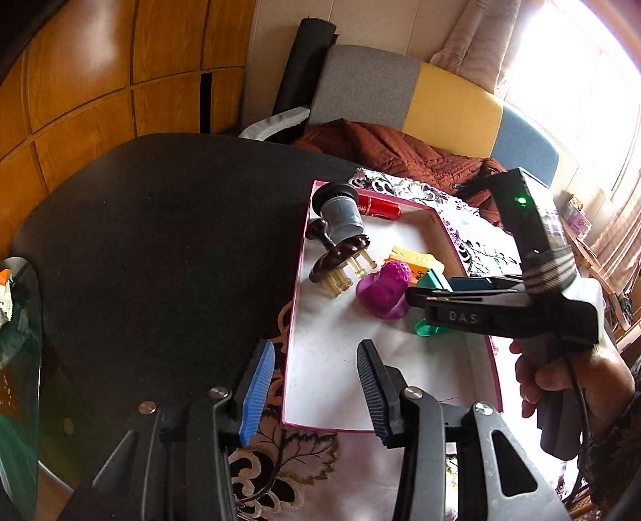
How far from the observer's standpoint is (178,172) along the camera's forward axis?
354 millimetres

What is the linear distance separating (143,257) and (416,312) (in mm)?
303

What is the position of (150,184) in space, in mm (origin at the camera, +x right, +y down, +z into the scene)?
(-274, -159, 322)

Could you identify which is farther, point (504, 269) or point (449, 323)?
point (504, 269)

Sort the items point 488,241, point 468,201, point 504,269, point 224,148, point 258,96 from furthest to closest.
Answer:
point 258,96, point 468,201, point 224,148, point 488,241, point 504,269

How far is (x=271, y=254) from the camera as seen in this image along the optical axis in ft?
0.851

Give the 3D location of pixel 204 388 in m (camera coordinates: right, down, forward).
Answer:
(-0.083, 0.082, 0.161)

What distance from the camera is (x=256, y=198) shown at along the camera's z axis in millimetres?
324

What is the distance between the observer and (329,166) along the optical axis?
0.429 meters

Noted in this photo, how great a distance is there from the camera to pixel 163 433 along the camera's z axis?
0.057 metres

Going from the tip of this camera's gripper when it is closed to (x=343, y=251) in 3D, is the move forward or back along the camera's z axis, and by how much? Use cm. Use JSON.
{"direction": "forward", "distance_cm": 6.2}

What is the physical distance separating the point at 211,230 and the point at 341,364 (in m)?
0.209

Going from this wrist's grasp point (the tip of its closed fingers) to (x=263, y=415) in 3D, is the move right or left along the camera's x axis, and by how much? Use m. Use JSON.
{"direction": "left", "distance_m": 0.036}

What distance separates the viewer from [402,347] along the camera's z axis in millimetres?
207

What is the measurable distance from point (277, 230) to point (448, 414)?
26.0 centimetres

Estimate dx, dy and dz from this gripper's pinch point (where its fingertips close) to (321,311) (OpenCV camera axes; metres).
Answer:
(0.006, -0.007, 0.088)

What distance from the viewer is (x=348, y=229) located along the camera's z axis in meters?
0.250

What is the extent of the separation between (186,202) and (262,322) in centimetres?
22.0

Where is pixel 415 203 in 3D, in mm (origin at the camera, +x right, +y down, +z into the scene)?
(147, -112, 329)

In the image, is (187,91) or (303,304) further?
(187,91)

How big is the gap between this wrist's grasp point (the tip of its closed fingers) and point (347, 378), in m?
0.071

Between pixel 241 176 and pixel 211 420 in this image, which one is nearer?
pixel 211 420

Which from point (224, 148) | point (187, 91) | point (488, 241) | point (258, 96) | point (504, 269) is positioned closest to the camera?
point (504, 269)

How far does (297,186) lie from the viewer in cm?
36.1

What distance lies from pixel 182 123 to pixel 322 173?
82.4 cm

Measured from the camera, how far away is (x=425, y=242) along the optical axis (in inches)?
12.37

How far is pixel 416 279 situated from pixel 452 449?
17.3cm
